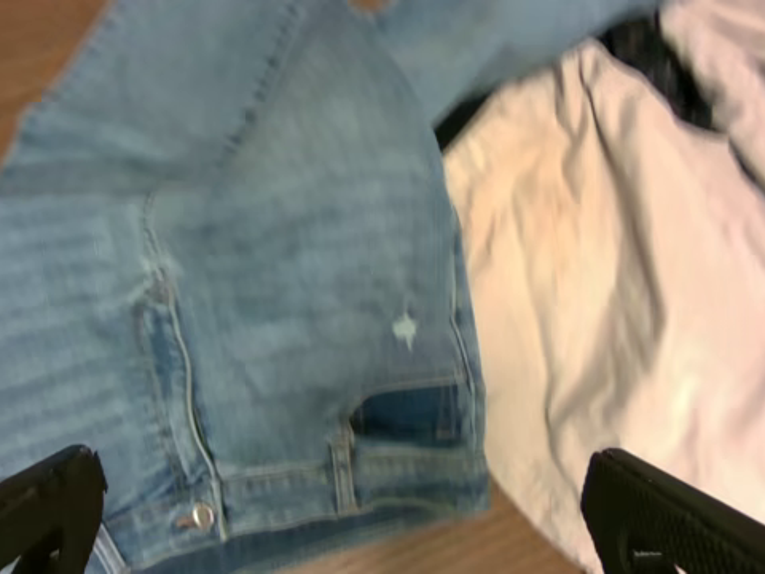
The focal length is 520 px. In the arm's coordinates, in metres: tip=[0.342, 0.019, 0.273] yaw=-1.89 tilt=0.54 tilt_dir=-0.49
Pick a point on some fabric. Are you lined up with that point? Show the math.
Fabric: pixel (663, 295)
Going straight down, the gripper lands at: (306, 373)
Offset right in the image: about 0.236 m
Offset up in the image: about 0.053 m
Image right, in the arm's axes = (cos(yaw), sin(yaw)) = (cos(-1.89), sin(-1.89)) = (-0.314, -0.949)
Image up, in the arm's axes = (-sin(yaw), cos(yaw)) = (0.949, -0.314)
Move = offset right * image right + offset up * image up = 0.236 * (-0.314, -0.949) + 0.053 * (0.949, -0.314) = (-0.024, -0.241) m
New position = tip + move = (0.342, 0.019) + (-0.024, -0.241) = (0.318, -0.222) m
Length of the move = sqrt((-0.024)^2 + (-0.241)^2) = 0.242 m
Lined up (within 0.02 m)? 0.242 >= 0.02, so no
